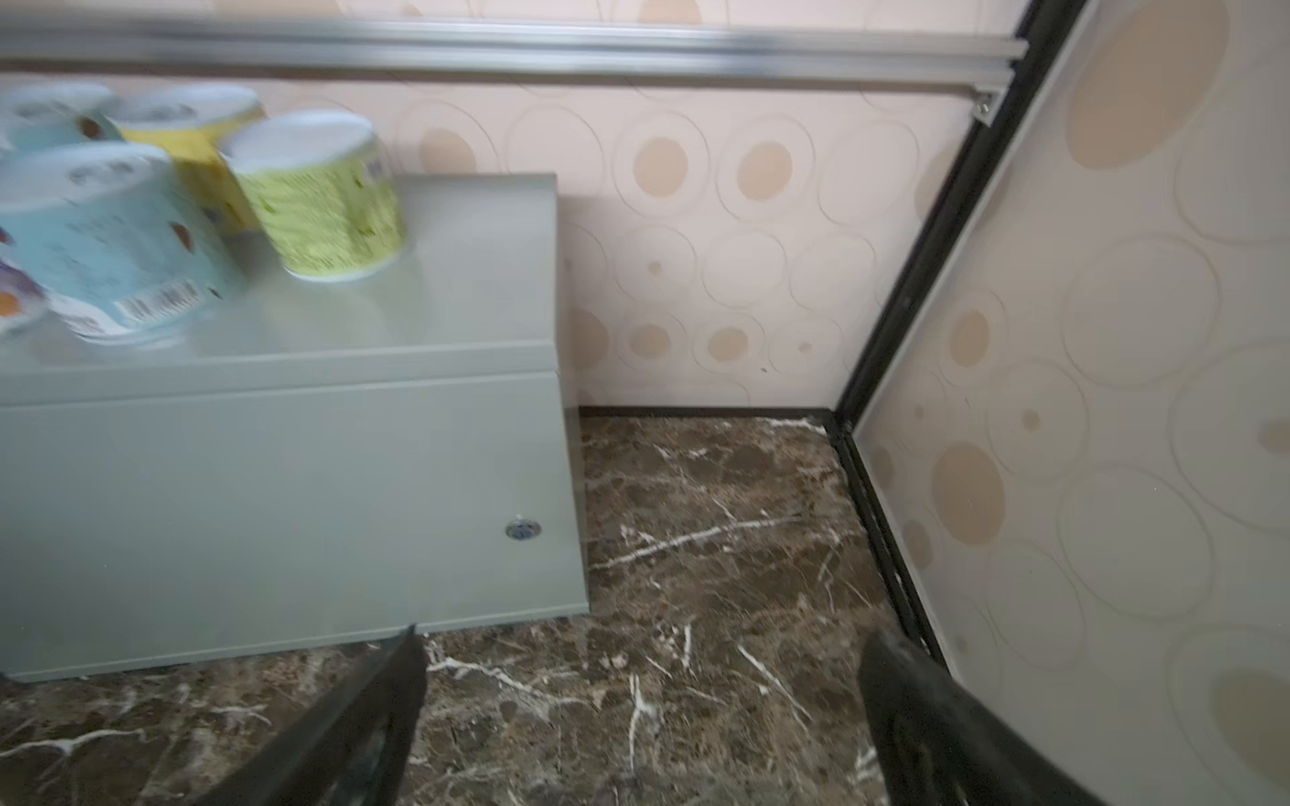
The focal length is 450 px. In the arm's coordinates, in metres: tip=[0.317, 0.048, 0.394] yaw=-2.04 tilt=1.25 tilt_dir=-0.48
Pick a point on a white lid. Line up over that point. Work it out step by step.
White lid: at (316, 136)
Spot straight below the gripper: below the image
Gap right in the image ≈ -0.174 m
Gap up in the image ≈ 0.238 m
Image right, in the arm's axes = (cos(yaw), sin(yaw)) = (cos(-2.04), sin(-2.04)) = (-0.452, -0.892)
Image up, in the arm's axes = (-sin(yaw), cos(yaw)) = (0.892, -0.452)
Move = gap right · image right + gap up · image up = -0.174 · (-0.452, -0.892) + 0.238 · (0.892, -0.452) = (0.291, 0.048) m
Target = tip + move = (0.317, 0.048) + (0.291, 0.048) = (0.608, 0.096) m
Distance to move = √(0.291² + 0.048²) = 0.295 m
Lined up already (within 0.02 m)? 0.295 ≥ 0.02, so no
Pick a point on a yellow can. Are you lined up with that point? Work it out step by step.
Yellow can: at (181, 119)
Spot straight below the gripper: below the image
Gap right in the image ≈ -0.264 m
Gap up in the image ≈ 0.263 m
Image right, in the arm's axes = (cos(yaw), sin(yaw)) = (cos(-2.04), sin(-2.04)) = (-0.452, -0.892)
Image up, in the arm's axes = (-sin(yaw), cos(yaw)) = (0.892, -0.452)
Move = gap right · image right + gap up · image up = -0.264 · (-0.452, -0.892) + 0.263 · (0.892, -0.452) = (0.354, 0.117) m
Target = tip + move = (0.317, 0.048) + (0.354, 0.117) = (0.671, 0.165) m
Distance to move = √(0.354² + 0.117²) = 0.373 m
Lined up (within 0.02 m)? 0.373 ≥ 0.02, so no
